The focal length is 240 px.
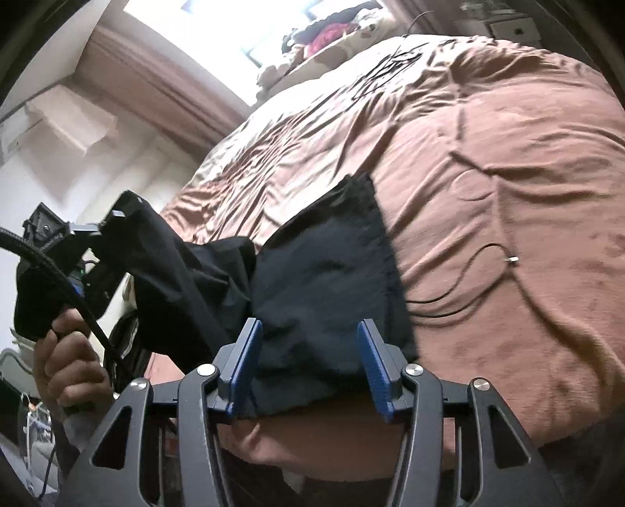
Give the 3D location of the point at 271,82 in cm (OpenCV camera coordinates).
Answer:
(-22.5, -114.4, 121.9)

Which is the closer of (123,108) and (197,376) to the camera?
(197,376)

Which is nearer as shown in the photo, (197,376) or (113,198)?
(197,376)

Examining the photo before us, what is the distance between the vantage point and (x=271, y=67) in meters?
1.154

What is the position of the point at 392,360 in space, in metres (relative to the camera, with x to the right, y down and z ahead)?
(0.030, 0.033, 0.082)

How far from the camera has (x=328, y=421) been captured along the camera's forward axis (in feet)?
0.577

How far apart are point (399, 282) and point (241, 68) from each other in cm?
219.9

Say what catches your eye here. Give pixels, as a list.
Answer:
- black braided cable (58,281)
- bed (508,175)
- pants (324,281)

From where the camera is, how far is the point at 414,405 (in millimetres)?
60

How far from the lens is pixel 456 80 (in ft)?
1.039

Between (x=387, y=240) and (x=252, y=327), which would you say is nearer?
(x=252, y=327)

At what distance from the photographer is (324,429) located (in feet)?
0.566

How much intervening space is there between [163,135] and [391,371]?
207.2cm

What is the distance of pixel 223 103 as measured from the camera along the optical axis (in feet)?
4.436

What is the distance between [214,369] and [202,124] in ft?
6.065

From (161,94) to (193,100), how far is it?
284 mm

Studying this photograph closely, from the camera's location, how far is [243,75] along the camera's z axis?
4.869 ft

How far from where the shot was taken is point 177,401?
6.2 centimetres
